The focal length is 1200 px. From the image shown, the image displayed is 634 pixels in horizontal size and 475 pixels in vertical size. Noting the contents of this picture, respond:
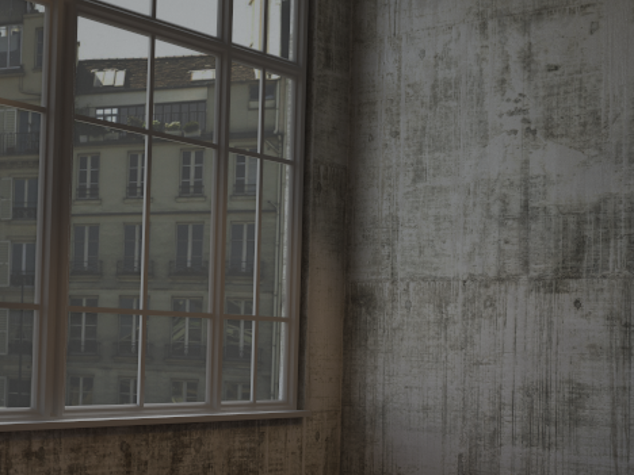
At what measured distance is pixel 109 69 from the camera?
668 cm

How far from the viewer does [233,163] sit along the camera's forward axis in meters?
7.51

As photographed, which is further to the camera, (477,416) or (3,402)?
(477,416)

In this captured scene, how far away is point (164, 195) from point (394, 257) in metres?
1.80

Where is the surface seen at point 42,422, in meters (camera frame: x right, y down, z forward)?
(-1.40, 0.94, 6.01)

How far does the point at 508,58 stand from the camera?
25.2ft

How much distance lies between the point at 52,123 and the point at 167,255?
3.67 feet

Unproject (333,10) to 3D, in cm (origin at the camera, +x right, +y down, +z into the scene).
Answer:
(11, -154, 829)

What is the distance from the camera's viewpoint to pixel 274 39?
310 inches

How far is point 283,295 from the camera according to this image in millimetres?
7867

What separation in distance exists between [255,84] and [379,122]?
990 millimetres

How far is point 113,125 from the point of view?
21.9 ft

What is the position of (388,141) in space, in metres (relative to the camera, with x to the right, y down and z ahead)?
(0.47, -0.64, 8.17)

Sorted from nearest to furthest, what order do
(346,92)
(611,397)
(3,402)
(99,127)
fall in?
(3,402) < (99,127) < (611,397) < (346,92)

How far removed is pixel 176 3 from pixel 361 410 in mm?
2956

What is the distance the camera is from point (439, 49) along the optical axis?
799 centimetres

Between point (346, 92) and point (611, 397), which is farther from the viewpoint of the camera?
point (346, 92)

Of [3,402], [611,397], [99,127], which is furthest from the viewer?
[611,397]

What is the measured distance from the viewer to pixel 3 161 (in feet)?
19.9

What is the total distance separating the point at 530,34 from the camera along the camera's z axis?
761 centimetres

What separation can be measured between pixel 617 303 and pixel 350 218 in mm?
2005

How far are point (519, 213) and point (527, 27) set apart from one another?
3.78 feet
